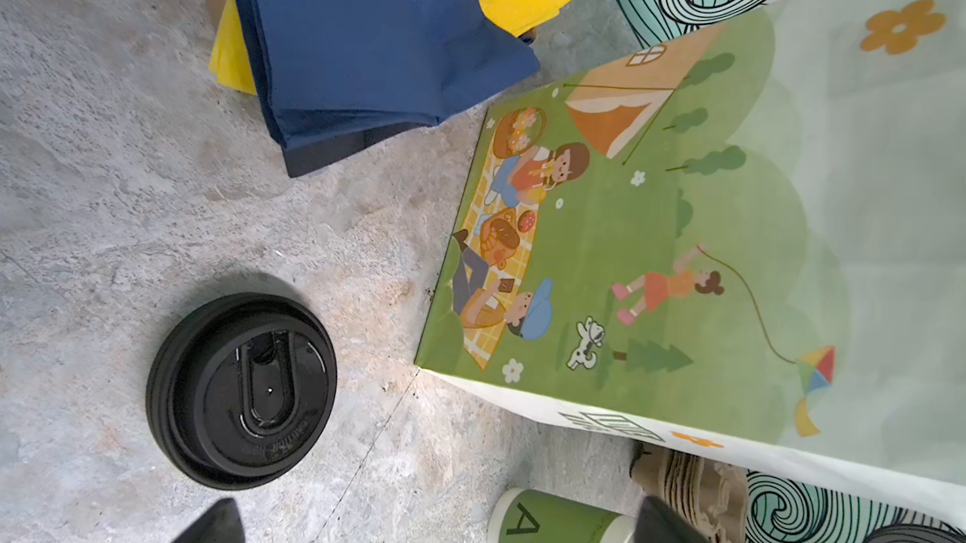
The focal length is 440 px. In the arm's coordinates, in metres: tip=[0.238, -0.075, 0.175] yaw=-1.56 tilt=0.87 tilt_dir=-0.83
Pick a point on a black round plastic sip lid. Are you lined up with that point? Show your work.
Black round plastic sip lid: pixel (242, 378)
Spot straight below the gripper: (225, 405)
Error right in the image ≈ 0.007 m
Error up in the image ≈ 0.011 m
Image right, in the arm's axes = (cos(yaw), sin(yaw)) = (cos(-1.56), sin(-1.56)) = (0.011, -1.000)
Image up, in the arm's axes = (-sin(yaw), cos(yaw)) = (1.000, 0.011)
Move = error right * image right + error up * image up = 0.007 * (0.011, -1.000) + 0.011 * (1.000, 0.011) = (0.011, -0.007) m
New position = tip + move = (0.238, -0.075) + (0.011, -0.007) = (0.249, -0.082) m
Length of the move = sqrt(0.011^2 + (-0.007)^2) = 0.013 m
Lined up (within 0.02 m)? 0.013 < 0.02, so yes
